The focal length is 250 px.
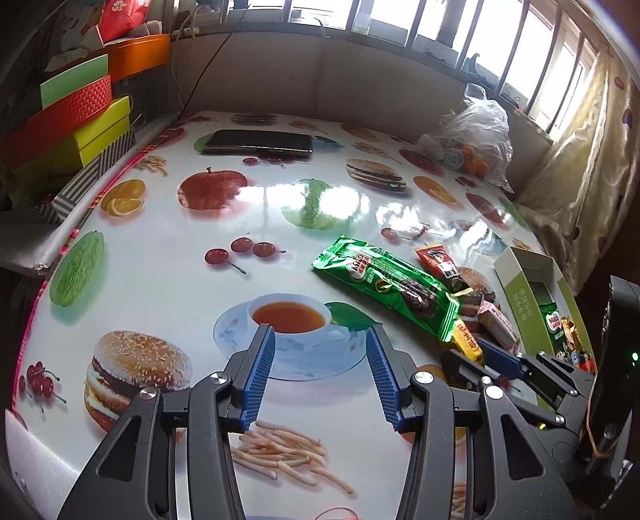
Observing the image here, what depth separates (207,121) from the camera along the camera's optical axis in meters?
0.383

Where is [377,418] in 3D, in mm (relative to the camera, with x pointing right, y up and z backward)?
(40, -100, -141)

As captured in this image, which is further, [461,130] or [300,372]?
[461,130]

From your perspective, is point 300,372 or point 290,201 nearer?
point 300,372

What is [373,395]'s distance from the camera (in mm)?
151

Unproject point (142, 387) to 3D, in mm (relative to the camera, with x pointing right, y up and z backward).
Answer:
(-119, -80, -121)

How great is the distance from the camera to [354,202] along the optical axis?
280 mm

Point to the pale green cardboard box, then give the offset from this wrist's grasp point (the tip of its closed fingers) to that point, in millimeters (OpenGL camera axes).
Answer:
(516, 280), offset (231, 22, -88)

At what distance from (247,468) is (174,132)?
486mm

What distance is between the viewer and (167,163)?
27.5 centimetres

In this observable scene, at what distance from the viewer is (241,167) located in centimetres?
28.8

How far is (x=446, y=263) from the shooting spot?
226 mm

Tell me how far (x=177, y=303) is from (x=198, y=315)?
0.068 feet

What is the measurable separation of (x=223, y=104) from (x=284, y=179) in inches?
13.19

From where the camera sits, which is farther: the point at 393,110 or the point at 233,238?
the point at 393,110

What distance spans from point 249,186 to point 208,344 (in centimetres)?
18.6

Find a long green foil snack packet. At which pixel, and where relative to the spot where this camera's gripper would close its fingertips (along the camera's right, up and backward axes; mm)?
(386, 288), offset (54, 19, -61)

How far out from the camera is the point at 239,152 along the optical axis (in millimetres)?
314

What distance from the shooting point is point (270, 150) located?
320 millimetres
